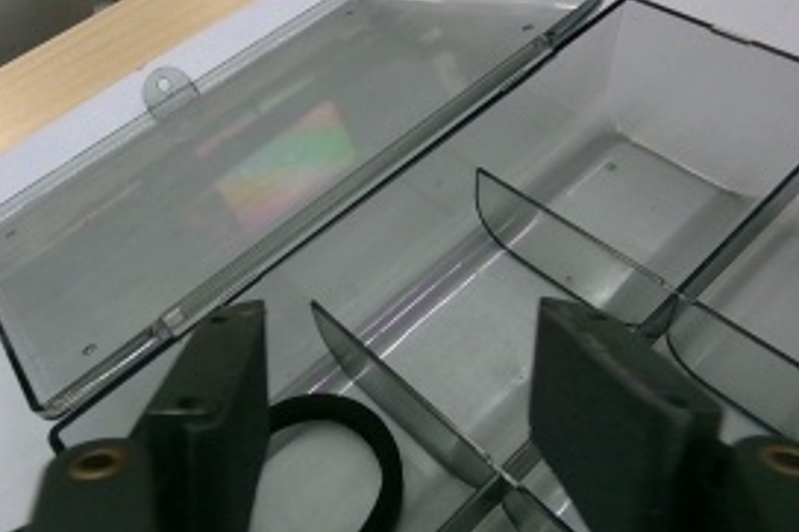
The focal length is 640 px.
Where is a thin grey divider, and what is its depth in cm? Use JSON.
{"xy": [374, 374], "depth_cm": 14.8}
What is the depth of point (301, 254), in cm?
14.2
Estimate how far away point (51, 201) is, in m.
0.228
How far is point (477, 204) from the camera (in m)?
0.182
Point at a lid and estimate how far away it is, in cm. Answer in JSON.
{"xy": [157, 224], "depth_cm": 21.3}
